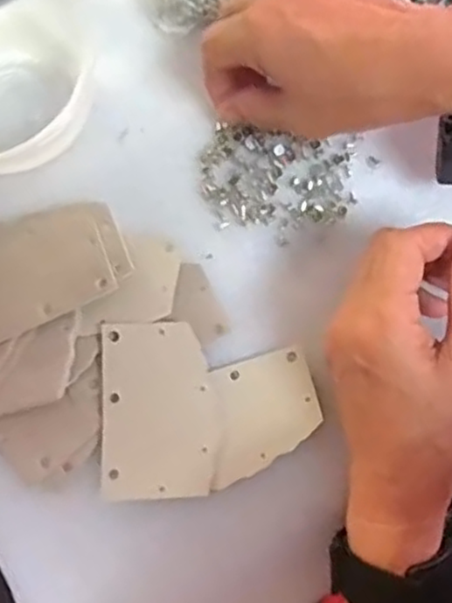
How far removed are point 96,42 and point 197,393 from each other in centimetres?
20.8

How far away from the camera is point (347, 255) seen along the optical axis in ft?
1.186

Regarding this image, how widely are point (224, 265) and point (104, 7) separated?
16.8 centimetres

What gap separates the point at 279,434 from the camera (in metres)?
0.342

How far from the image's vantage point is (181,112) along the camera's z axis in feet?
1.290

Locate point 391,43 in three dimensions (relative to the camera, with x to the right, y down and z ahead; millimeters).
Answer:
(70, -110, 285)

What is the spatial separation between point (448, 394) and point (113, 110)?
24.1cm

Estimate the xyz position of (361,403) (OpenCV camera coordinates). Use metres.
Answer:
(0.060, 0.045, 0.299)

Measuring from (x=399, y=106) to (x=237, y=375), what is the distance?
153 mm

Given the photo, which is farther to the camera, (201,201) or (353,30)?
(201,201)

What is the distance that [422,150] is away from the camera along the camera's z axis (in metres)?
0.367

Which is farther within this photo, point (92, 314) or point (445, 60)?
point (92, 314)

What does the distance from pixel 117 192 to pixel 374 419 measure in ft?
0.617

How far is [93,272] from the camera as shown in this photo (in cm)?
35.8

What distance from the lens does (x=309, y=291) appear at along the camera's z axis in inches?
14.19

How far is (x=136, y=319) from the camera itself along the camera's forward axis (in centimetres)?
35.7

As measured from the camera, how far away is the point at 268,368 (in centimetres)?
35.2

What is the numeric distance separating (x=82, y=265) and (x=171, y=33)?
146 mm

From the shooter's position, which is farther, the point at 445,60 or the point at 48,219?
the point at 48,219

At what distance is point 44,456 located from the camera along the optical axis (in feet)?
1.170

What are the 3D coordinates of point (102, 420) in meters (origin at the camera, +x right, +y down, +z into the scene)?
(-0.058, 0.058, 0.353)
